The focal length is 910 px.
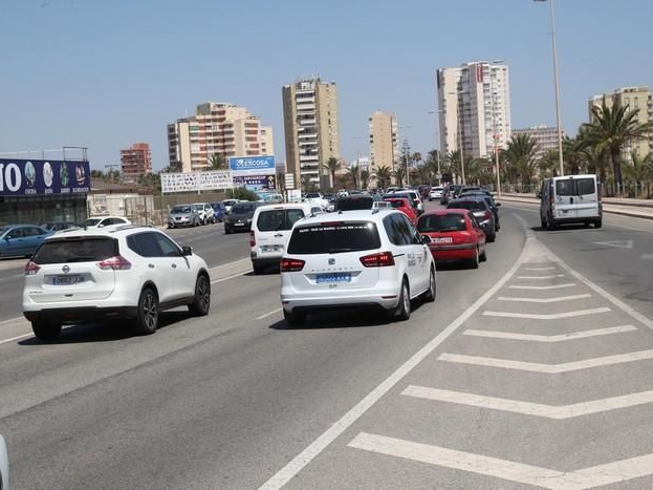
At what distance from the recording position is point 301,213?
1019 inches

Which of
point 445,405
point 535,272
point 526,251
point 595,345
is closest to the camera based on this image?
point 445,405

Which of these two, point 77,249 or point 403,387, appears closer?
point 403,387

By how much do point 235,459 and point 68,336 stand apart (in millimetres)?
8910

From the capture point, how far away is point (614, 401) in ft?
26.1

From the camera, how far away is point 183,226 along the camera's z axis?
71.1m

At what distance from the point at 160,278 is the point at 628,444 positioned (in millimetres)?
9375

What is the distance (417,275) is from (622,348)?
5004mm

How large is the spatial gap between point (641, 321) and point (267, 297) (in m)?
8.50

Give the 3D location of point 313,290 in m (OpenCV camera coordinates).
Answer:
(-0.19, 0.68, 13.71)

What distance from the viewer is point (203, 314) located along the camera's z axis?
1631 cm

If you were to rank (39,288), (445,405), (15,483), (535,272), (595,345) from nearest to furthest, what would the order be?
(15,483) → (445,405) → (595,345) → (39,288) → (535,272)

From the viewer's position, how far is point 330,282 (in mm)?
13712

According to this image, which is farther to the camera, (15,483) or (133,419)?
(133,419)

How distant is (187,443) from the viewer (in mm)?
7069

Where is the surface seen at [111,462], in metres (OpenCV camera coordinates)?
(-1.57, 1.59, 6.65)

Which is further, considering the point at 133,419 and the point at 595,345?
the point at 595,345

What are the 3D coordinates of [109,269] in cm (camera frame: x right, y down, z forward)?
(-321, 36, 1346)

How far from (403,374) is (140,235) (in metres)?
6.51

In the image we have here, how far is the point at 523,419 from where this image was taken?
7448mm

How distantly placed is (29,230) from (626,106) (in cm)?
4572

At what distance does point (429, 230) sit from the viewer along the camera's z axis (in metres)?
22.9

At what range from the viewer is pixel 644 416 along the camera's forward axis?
7374 millimetres
